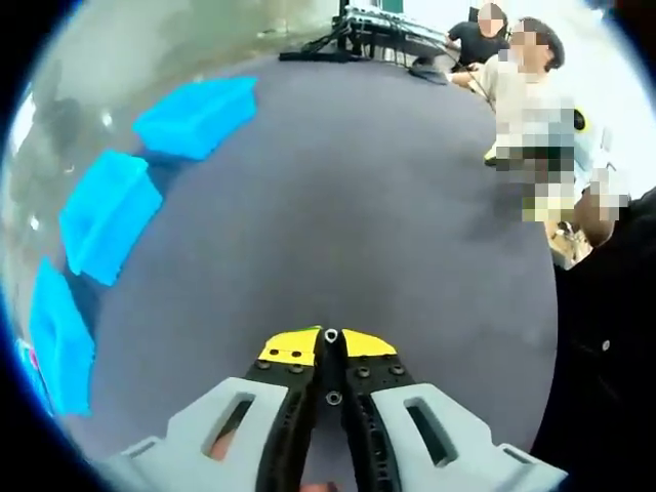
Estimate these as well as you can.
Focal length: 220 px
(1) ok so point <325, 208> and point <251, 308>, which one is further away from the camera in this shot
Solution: point <325, 208>
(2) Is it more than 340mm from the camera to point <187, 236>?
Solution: nope
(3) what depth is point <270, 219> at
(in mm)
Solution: approximately 161mm
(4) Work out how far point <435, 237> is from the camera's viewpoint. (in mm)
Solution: approximately 160mm
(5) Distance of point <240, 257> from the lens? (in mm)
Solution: approximately 144mm
